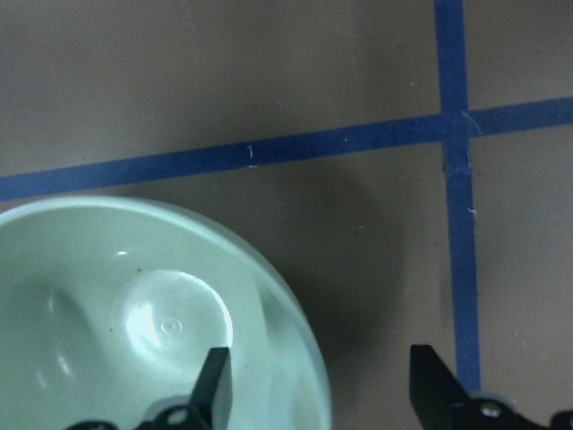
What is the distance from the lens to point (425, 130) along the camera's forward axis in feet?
0.515

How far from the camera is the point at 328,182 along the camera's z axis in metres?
0.164

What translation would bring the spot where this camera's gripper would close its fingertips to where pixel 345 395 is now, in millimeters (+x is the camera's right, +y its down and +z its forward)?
(13, 22, 24)

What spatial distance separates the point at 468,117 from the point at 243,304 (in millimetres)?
112

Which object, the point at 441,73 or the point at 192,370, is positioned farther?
the point at 192,370

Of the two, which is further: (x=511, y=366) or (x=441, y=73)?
(x=511, y=366)

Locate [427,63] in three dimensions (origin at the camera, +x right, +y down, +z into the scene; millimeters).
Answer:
(51, -55, 151)

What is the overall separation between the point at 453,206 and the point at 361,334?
0.065m

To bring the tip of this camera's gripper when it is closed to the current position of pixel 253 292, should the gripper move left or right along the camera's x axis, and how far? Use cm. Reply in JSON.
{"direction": "left", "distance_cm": 2.5}

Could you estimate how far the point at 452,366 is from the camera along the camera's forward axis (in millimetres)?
178

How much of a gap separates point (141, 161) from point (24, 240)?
5.1cm

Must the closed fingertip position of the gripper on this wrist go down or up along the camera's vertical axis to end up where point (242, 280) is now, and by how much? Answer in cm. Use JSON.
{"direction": "up", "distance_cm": 3.2}

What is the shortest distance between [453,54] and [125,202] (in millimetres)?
123

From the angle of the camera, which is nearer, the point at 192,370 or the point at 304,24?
the point at 304,24

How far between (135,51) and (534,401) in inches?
8.62

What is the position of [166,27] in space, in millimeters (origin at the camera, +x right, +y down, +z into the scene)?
(-45, -70, 155)

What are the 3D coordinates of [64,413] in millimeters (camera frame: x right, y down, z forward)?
(-93, 82, 172)

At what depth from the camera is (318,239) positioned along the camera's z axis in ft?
0.554

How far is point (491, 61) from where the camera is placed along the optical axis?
0.150 metres

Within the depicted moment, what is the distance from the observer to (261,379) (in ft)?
0.566

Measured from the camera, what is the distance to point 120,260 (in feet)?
0.561

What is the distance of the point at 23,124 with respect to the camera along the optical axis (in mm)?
168

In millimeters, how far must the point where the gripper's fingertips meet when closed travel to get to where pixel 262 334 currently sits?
25

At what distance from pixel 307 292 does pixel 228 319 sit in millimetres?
35

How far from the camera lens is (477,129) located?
155 mm
